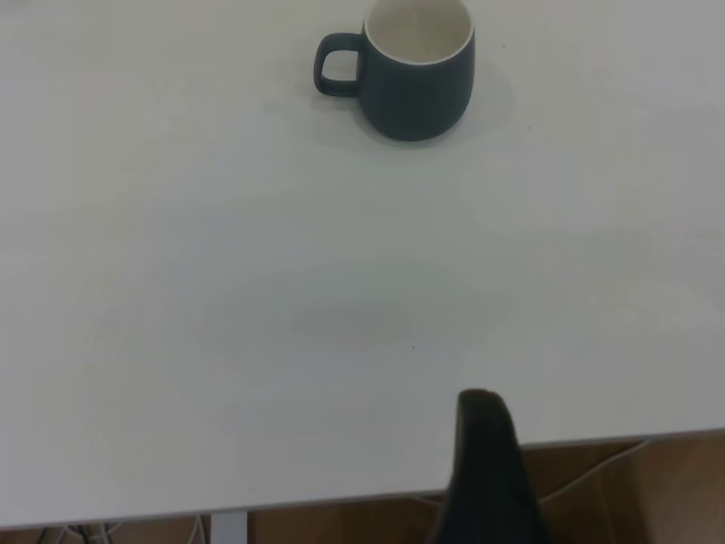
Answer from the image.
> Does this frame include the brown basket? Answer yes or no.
No.
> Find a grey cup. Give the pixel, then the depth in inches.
417,66, 19.2 inches
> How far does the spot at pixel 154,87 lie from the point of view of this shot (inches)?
23.3
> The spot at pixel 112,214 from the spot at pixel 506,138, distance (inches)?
12.5
